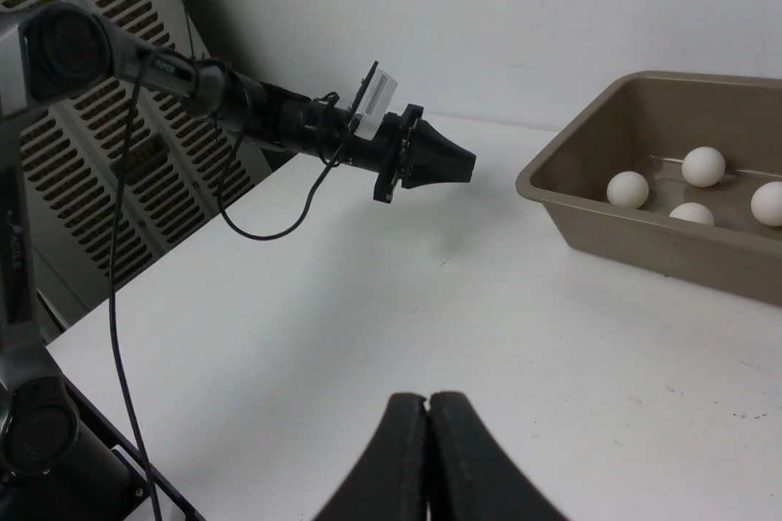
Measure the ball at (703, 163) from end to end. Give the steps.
Physical span: about 3.9 cm
Opposite edges: (703, 147), (703, 187)
Span in pixels = 187 - 147 = 40 px
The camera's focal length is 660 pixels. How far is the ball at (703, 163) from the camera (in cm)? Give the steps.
Depth = focal length * physical span / span in pixels = 660 * 3.9 / 40 = 64.3 cm
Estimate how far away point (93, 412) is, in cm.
71.3
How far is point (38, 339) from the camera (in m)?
0.511
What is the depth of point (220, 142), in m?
1.141
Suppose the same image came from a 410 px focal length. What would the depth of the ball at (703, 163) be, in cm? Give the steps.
Depth = focal length * physical span / span in pixels = 410 * 3.9 / 40 = 40.0 cm
